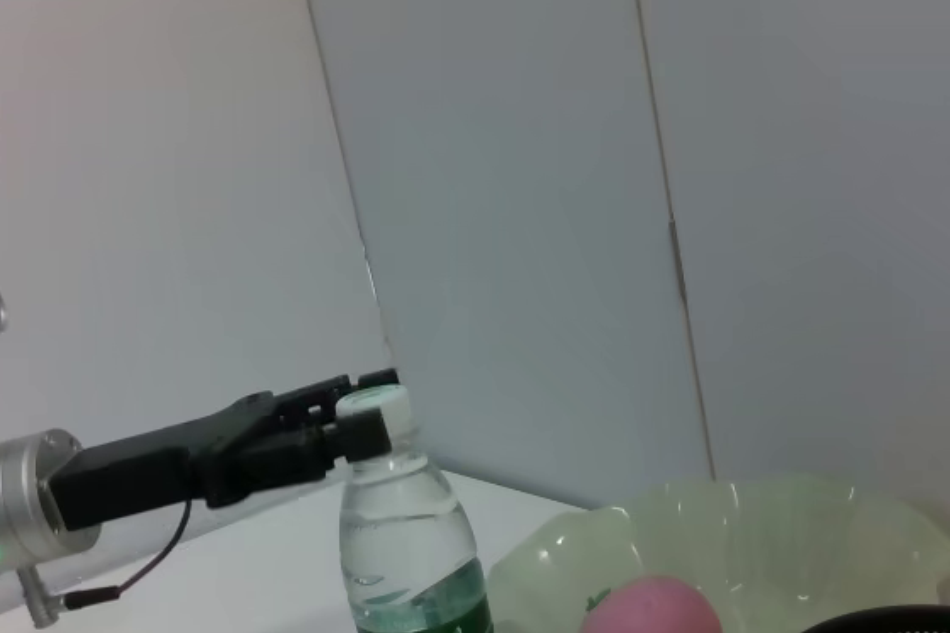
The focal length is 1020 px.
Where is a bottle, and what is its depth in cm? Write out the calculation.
Location: (413, 571)
Edges: (352, 608), (482, 576)
Size in pixels = √((482 - 352)² + (608 - 576)²) = 134 px
True size ≈ 5.6 cm
Distance from the camera = focal length · true size / size in pixels = 1020 · 5.6 / 134 = 42.6 cm
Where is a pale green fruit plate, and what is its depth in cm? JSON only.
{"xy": [786, 554], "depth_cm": 53.8}
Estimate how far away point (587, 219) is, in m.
0.64
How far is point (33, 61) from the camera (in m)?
0.78
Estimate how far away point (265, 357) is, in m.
0.90
